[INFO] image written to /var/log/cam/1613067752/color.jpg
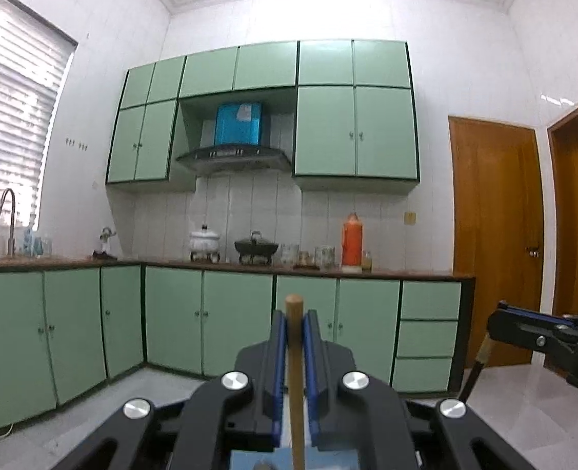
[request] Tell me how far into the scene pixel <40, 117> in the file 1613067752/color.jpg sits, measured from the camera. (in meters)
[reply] I'd say 1.49 meters.
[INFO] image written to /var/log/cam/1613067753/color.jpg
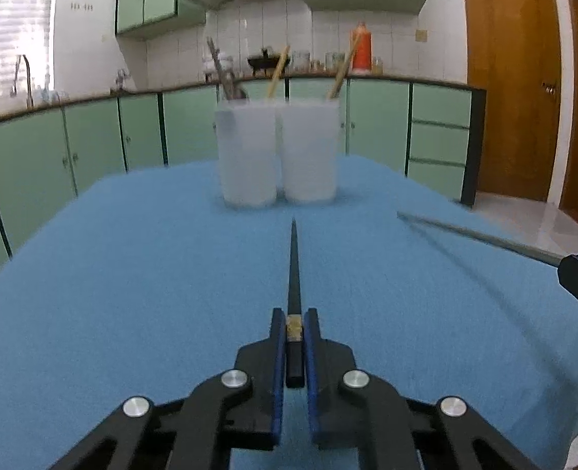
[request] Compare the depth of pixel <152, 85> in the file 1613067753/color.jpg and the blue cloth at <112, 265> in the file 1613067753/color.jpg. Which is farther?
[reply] Pixel <152, 85> in the file 1613067753/color.jpg is the more distant one.
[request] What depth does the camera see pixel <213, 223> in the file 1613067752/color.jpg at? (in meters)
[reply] Estimated at 2.50 meters.
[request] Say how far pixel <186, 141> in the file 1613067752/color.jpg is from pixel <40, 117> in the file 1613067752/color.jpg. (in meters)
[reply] That's roughly 1.19 meters.
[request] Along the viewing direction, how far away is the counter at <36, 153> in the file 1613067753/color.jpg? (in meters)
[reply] 1.09 meters or so.
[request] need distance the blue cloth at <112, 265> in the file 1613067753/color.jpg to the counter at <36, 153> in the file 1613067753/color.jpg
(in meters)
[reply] Approximately 1.39 meters.
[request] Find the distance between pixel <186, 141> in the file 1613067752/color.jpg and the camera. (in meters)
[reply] Maybe 2.35 meters.
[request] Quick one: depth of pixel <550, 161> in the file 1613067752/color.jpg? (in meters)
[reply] Depth: 1.95 meters.
